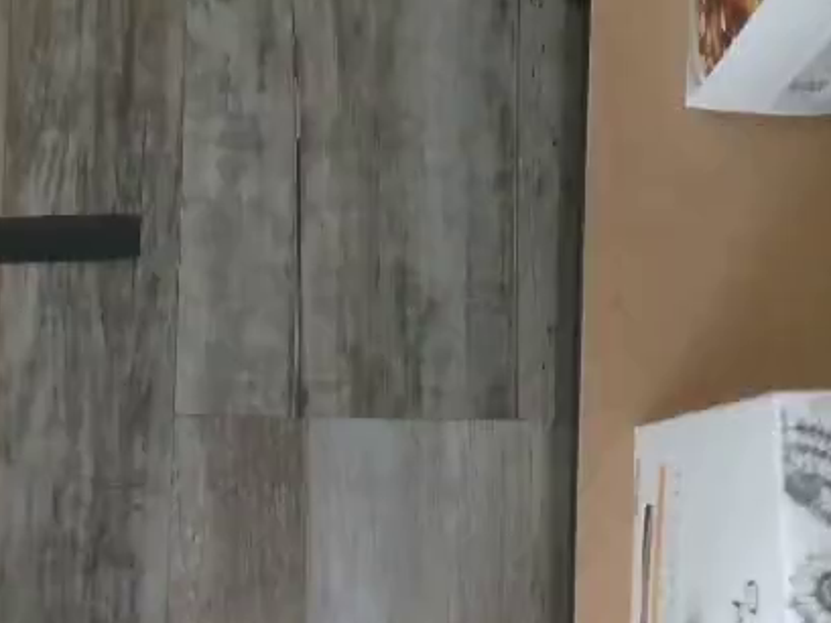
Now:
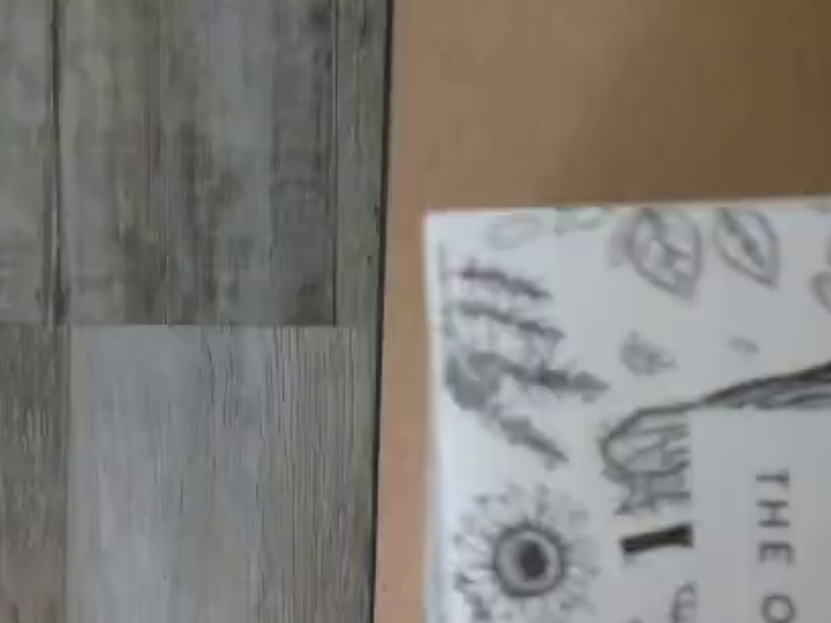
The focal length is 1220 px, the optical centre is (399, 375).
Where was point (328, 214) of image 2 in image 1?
[510, 332]
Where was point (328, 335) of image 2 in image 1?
[512, 428]
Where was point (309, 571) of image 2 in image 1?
[497, 616]
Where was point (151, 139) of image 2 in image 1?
[372, 273]
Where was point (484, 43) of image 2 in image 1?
[657, 214]
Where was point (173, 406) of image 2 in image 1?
[389, 484]
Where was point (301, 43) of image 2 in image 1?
[489, 199]
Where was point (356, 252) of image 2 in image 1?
[533, 362]
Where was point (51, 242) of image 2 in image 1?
[294, 354]
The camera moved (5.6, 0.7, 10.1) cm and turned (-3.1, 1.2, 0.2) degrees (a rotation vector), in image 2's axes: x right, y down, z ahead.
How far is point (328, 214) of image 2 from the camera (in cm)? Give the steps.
In image 1: (510, 332)
Lens distortion: small
Without the rotation = (510, 332) rotated by (3.1, -1.2, -0.2) degrees = (484, 266)
Disparity in x = 484 - 328 = 156 px
Pixels from centre = 484 - 399 = 85 px
Depth = (focal length * move right - pixels from centre * move ahead) / disparity = (1220 * 5.6 - 85 * 10.1) / 156 = (6832 - 858.5) / 156 = 5973.5 / 156 = 38.3 cm
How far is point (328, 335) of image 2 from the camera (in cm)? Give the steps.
In image 1: (512, 428)
Lens distortion: small
Without the rotation = (512, 428) rotated by (3.1, -1.2, -0.2) degrees = (486, 362)
Disparity in x = 486 - 328 = 158 px
Pixels from centre = 486 - 399 = 87 px
Depth = (focal length * move right - pixels from centre * move ahead) / disparity = (1220 * 5.6 - 87 * 10.1) / 158 = (6832 - 878.7) / 158 = 5953.3 / 158 = 37.7 cm
